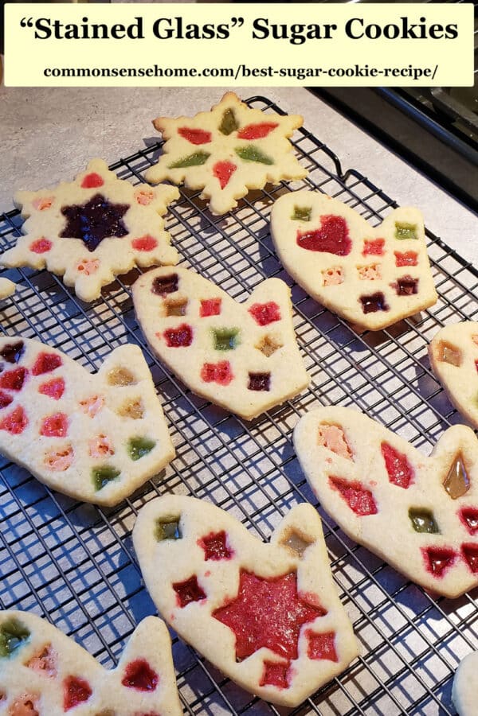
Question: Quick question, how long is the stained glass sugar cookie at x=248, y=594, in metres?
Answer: Somewhere around 0.101m.

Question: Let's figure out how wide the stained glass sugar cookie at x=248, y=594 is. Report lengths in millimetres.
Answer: About 71mm across.

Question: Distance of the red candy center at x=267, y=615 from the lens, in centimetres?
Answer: Maybe 48.5cm.

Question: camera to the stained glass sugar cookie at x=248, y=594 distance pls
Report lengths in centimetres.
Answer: 48.9cm from the camera.

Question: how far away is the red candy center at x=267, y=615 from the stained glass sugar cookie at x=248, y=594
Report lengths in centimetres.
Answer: roughly 1.1cm

